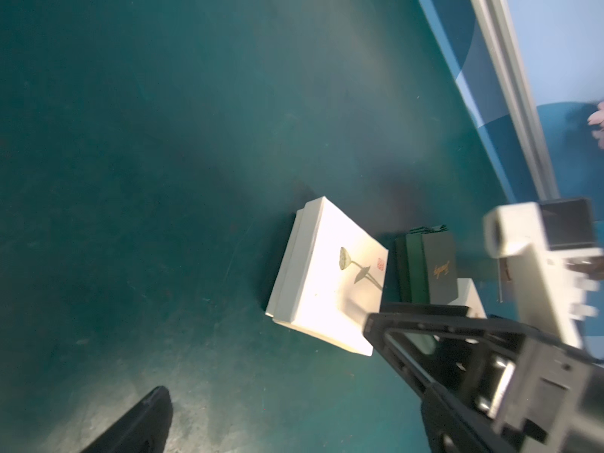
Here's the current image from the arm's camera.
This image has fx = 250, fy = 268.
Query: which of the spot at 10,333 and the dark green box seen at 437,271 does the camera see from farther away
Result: the dark green box seen at 437,271
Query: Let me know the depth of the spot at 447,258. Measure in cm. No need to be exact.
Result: around 30 cm
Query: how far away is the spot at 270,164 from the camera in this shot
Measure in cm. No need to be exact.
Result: around 20 cm
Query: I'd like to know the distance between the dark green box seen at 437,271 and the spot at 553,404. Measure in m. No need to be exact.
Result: around 0.17 m
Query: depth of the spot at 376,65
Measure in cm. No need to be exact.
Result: around 31 cm
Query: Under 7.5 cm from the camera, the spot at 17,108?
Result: no
